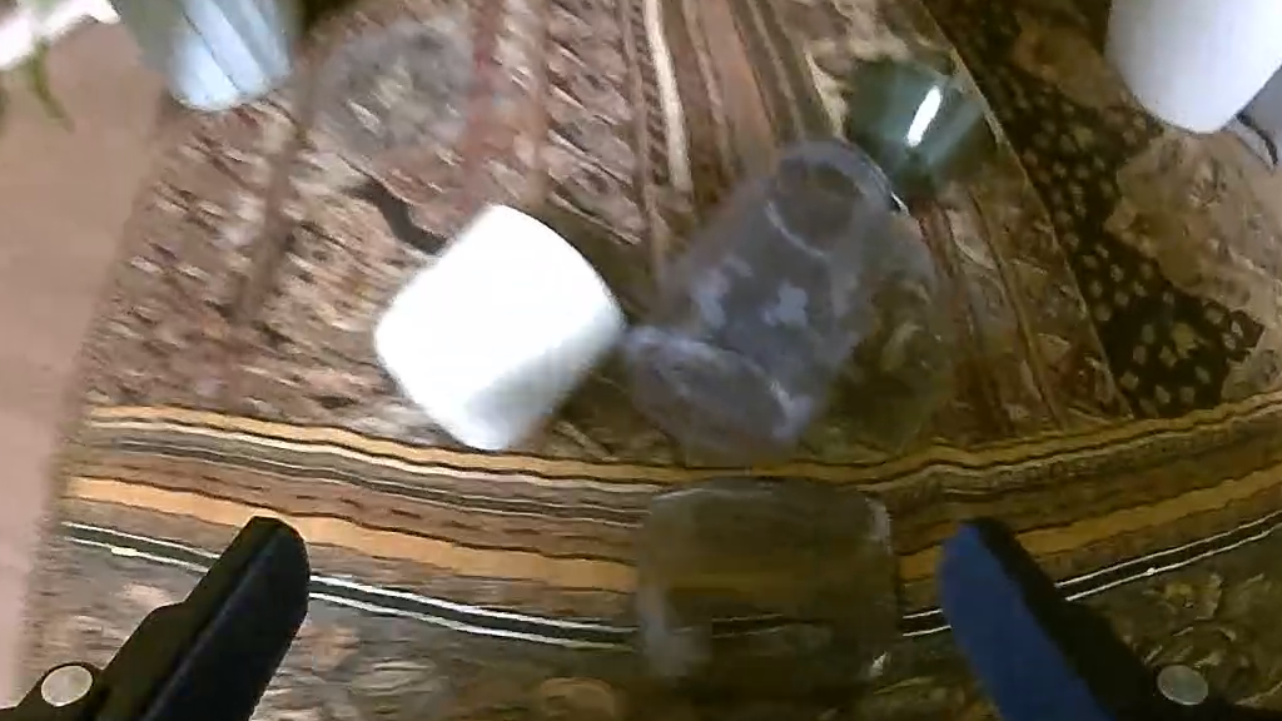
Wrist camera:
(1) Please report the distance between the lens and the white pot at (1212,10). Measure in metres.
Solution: 0.319 metres
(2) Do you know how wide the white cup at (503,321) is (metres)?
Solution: 0.075 metres
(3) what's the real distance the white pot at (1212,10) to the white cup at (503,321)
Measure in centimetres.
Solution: 41.8 centimetres
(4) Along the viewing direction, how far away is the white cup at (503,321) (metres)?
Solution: 0.249 metres
